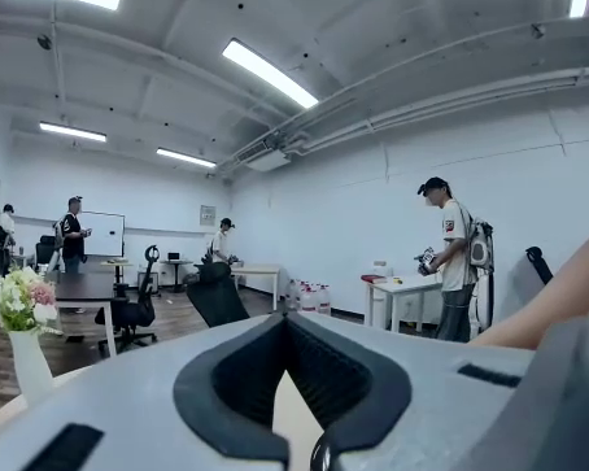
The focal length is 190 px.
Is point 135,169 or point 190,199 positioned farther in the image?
point 190,199

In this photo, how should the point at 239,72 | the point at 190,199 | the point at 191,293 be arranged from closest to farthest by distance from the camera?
1. the point at 191,293
2. the point at 239,72
3. the point at 190,199

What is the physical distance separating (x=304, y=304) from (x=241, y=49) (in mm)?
3208

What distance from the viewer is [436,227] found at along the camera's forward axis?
231.1 centimetres

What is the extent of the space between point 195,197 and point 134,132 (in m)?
2.209

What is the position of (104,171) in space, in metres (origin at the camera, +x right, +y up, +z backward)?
(-4.180, 1.323, -3.065)

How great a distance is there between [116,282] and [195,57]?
13.768 ft

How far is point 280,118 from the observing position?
3259 mm

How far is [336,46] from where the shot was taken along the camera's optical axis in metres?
1.923

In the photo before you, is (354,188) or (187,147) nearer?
(354,188)

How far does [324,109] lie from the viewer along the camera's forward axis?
284.5 centimetres

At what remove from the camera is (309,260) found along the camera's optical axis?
3639 mm

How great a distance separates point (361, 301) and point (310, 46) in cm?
375.5

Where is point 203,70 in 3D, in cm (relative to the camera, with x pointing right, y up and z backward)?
(-122.0, 222.7, -195.4)

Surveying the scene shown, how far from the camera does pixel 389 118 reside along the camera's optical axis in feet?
7.376

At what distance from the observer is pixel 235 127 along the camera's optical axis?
3.494 m

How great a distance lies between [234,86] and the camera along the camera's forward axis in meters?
2.315

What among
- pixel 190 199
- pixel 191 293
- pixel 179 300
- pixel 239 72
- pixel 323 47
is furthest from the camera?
pixel 190 199

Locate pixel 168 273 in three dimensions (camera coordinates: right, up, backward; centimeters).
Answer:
(-303.5, -96.6, -419.2)

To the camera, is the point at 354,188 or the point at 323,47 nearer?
the point at 323,47

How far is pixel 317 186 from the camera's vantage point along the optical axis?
11.890 feet

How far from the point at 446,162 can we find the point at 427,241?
1.110 m

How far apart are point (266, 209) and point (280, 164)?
1.124m
